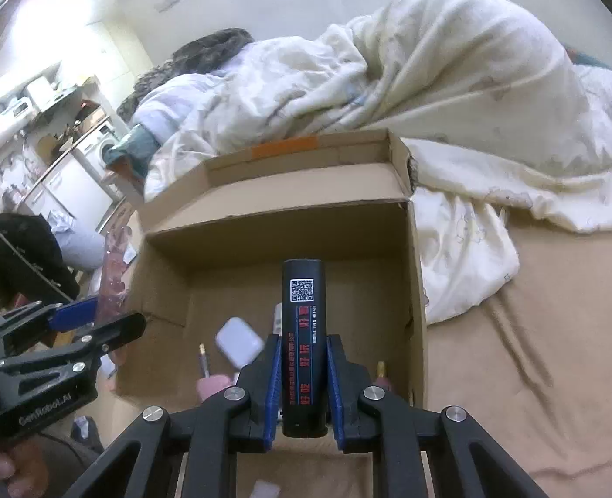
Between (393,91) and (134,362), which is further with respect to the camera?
(393,91)

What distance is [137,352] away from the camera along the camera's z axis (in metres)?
0.23

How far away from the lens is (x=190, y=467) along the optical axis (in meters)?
0.04

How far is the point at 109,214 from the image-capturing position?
2.19 m

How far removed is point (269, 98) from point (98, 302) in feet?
1.21

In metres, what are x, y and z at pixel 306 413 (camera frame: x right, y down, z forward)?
(0.000, 0.066, 0.094)

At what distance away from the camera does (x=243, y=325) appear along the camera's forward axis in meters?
0.28

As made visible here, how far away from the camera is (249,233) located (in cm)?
25.8

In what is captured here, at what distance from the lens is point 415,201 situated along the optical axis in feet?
1.00

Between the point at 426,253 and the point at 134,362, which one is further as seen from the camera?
the point at 426,253

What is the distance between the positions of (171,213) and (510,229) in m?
0.44

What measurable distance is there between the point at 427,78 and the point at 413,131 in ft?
0.31

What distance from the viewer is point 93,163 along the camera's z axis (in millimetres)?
1984

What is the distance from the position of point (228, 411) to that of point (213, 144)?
1.446 ft

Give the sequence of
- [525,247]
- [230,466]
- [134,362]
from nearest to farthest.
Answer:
[230,466], [134,362], [525,247]

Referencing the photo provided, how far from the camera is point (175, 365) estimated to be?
0.28 meters

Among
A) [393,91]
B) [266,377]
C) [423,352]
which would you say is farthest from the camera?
[393,91]

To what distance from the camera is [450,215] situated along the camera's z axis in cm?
29.2

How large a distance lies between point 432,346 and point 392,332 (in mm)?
44

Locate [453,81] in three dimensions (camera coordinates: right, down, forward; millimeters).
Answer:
(213, -252, 294)

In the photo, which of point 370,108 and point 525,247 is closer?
point 525,247

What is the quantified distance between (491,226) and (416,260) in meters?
0.17

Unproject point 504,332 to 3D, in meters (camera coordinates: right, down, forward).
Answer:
(0.206, 0.081, 0.212)
